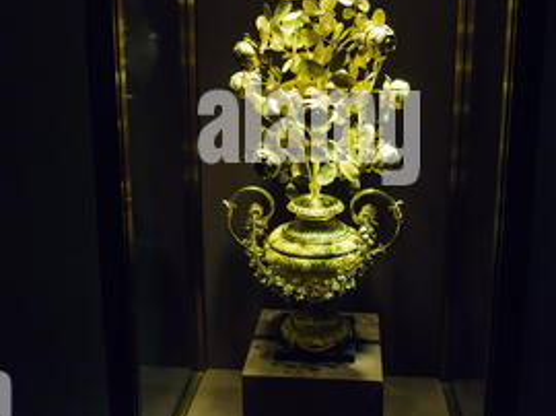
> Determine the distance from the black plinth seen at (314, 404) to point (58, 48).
They're about 0.66 m apart.
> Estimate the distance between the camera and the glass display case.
I'd say 1.47 m.
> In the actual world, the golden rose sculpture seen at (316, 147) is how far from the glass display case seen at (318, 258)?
Around 0.17 m, point to point.
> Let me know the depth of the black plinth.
Approximately 1.46 m.
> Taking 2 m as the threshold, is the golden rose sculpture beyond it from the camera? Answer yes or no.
no
